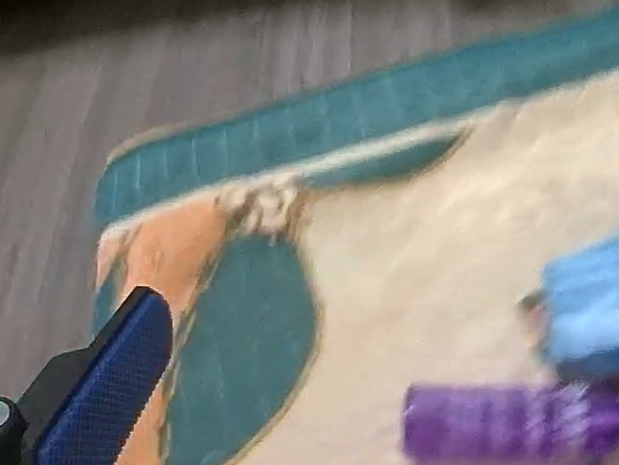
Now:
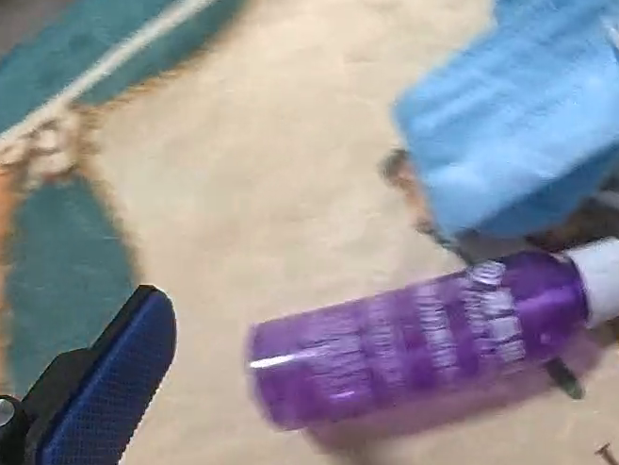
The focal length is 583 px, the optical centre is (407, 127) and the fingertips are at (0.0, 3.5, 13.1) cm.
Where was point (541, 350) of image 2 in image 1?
[593, 451]
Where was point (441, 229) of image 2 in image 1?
[551, 356]
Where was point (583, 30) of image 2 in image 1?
out of view
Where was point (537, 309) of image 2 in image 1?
[599, 424]
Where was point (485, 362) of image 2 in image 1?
[556, 449]
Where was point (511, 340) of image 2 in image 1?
[577, 438]
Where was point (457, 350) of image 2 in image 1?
[541, 436]
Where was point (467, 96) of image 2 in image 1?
[593, 275]
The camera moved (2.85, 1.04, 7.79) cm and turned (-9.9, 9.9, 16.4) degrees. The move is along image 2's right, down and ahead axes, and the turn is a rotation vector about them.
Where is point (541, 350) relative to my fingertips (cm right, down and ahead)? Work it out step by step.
Same point in image 1: (593, 451)
Lens distortion: too large to triangulate
Estimated depth ≈ 14.2 cm
Right of the camera ≈ 3.5 cm
Down from the camera ≈ 5.8 cm
Offset = (right, down, depth) - fingertips = (3.5, 5.8, 14.2) - (0.0, 3.5, 13.1) = (3.5, 2.3, 1.1) cm
Is that point where the fingertips would close? no
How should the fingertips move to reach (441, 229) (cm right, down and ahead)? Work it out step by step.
Same point in image 1: (551, 356)
Lens distortion: too large to triangulate
Estimated depth ≈ 16.6 cm
Right of the camera = (x - centre x) · depth / focal length = (441 - 407) · 16.6 / 583 = 1.0 cm
Down from the camera = (y - centre y) · depth / focal length = (229 - 127) · 16.6 / 583 = 2.9 cm
Offset = (right, down, depth) - fingertips = (1.0, 2.9, 16.6) - (0.0, 3.5, 13.1) = (1.0, -0.6, 3.5) cm
Is that point where the fingertips would close? no
